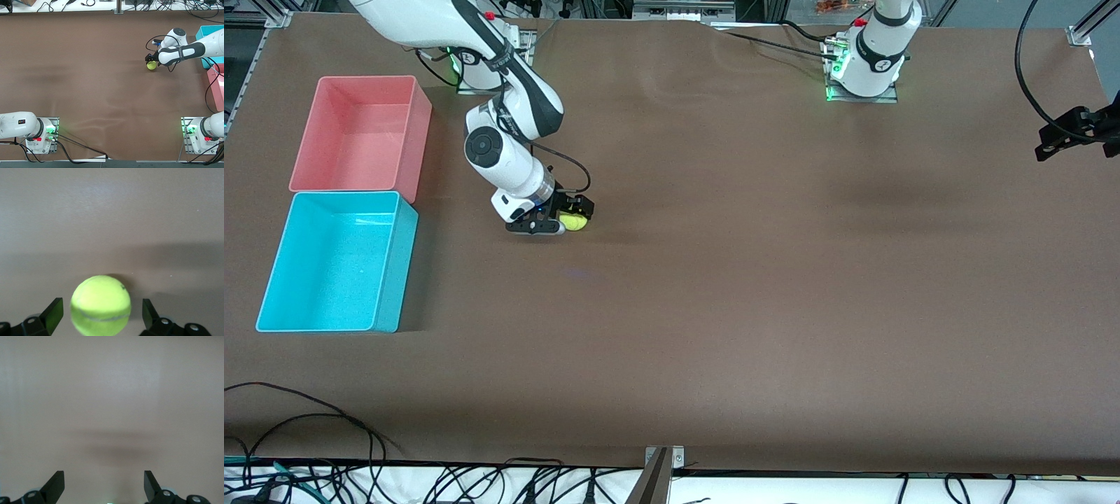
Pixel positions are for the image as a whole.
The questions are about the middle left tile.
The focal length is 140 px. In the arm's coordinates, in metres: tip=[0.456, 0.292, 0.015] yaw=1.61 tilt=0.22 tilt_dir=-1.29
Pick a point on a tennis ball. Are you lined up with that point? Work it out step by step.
Tennis ball: at (101, 305)
Spot straight below the gripper: (104, 301)
Offset right in the image: about 0.006 m, after correcting for the viewing angle (in raw pixels, the point is left of the landing spot)
Offset up in the image: about 0.013 m, after correcting for the viewing angle (in raw pixels, the point is below the landing spot)
Image right, in the arm's axes = (cos(yaw), sin(yaw)) = (cos(1.61), sin(1.61)) = (-0.039, 0.999)
Image up, in the arm's axes = (-sin(yaw), cos(yaw)) = (-0.999, -0.039)
Move = offset right * image right + offset up * image up = 0.006 * (-0.039, 0.999) + 0.013 * (-0.999, -0.039) = (-0.013, 0.005) m
Goal = tip + move = (0.456, 0.292) + (-0.013, 0.005) = (0.443, 0.297) m
Length of the move = sqrt((-0.013)^2 + 0.005^2) = 0.014 m
Lined up (within 0.02 m)? 0.014 < 0.02, so yes
